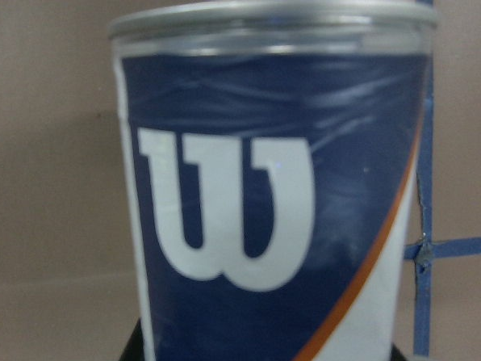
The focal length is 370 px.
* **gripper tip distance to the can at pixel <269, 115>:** 3.8 in
